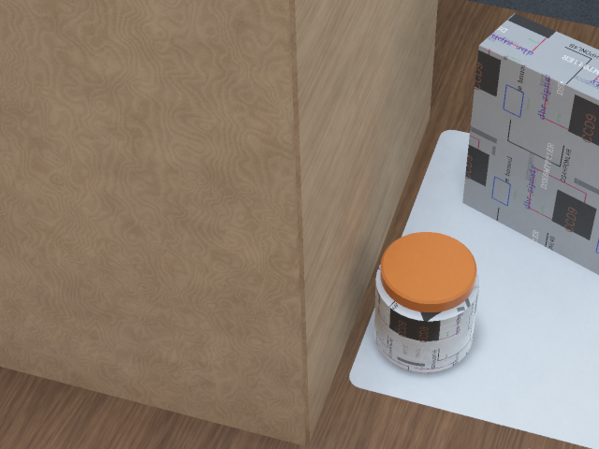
The distance from the camera to the jar at (426, 301) is 101.3 cm.
The point at (475, 151) is at a depth of 116.2 cm.
Measured from the camera, the closer of the point at (560, 0) and the point at (445, 158) is the point at (445, 158).
In camera coordinates, the point at (290, 283) has a depth of 88.3 cm.
Looking at the point at (296, 162) and the point at (571, 233), the camera sits closer to the point at (296, 162).
From where the picture was taken, the point at (449, 323) is about 103.0 cm away.
